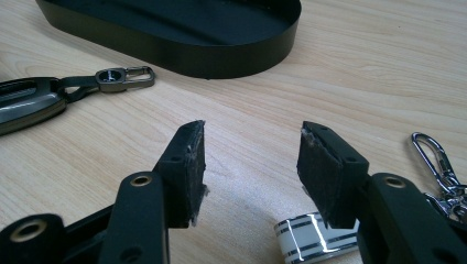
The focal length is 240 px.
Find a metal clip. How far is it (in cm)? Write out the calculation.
Position in the image: (119, 79)
Edge pixels: (97, 81), (154, 77)
Span in the image = √((154 - 97)² + (81 - 77)²) = 57 px
Physical span ≈ 4.1 cm
Distance from the camera = focal length · physical span / span in the image = 240 · 4.1 / 57 = 17.3 cm
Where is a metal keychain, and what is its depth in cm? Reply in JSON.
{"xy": [449, 204], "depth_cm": 12.3}
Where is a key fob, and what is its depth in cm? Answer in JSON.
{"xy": [33, 101], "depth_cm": 15.7}
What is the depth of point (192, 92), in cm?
18.6
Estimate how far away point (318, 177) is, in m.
0.086
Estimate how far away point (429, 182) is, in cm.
13.8
